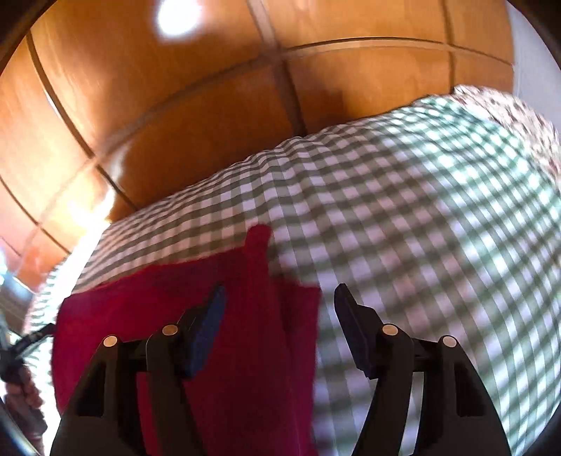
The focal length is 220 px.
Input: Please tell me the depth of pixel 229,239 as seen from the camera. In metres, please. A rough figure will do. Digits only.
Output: 0.23
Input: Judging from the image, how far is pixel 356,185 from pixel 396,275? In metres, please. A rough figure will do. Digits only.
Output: 0.11
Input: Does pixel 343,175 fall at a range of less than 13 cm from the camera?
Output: Nope
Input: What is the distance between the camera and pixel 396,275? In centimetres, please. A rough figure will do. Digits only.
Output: 16
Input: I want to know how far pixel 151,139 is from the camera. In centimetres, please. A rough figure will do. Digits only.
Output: 31
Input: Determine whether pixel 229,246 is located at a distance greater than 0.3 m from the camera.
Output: Nope
